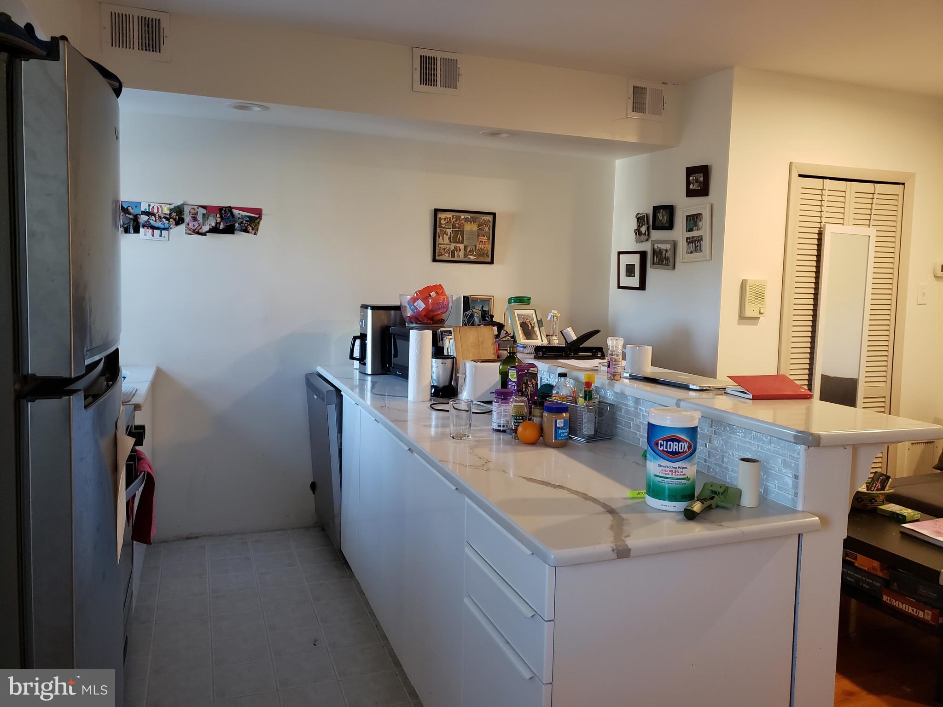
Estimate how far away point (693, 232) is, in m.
3.727
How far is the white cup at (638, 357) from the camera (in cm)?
236.4
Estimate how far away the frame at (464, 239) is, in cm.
405.2
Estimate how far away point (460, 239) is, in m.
4.041
